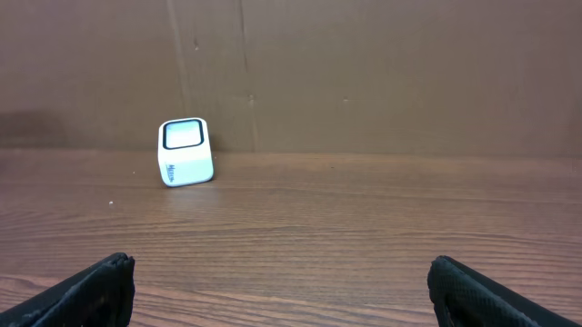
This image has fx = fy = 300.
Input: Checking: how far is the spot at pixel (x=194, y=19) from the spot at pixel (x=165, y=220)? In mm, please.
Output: 377 millimeters
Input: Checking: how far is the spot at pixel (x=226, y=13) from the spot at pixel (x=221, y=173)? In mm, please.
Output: 300 millimeters
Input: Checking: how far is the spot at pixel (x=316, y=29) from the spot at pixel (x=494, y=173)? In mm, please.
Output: 411 millimeters
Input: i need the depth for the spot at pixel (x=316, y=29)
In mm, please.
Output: 536 millimeters
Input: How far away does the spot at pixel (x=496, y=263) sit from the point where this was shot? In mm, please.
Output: 332 millimeters
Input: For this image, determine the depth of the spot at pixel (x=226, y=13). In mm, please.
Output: 544 millimeters
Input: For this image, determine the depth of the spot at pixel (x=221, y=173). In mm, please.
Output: 568 millimeters
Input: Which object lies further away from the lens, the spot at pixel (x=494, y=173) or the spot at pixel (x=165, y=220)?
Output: the spot at pixel (x=494, y=173)
